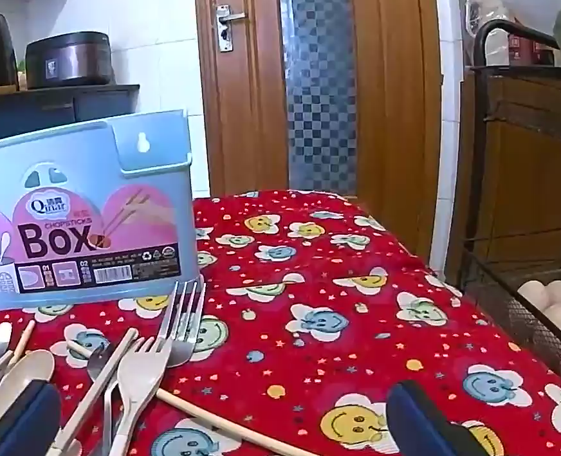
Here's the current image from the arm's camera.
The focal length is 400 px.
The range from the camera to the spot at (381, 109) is 53.0 inches.
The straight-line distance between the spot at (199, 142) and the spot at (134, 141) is 48.1 inches.
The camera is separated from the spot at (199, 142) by 57.3 inches.
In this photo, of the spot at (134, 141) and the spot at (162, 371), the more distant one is the spot at (134, 141).
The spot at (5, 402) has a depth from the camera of 5.8 inches.
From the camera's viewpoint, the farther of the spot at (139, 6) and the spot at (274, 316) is the spot at (139, 6).
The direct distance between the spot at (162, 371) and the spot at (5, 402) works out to 3.4 inches.
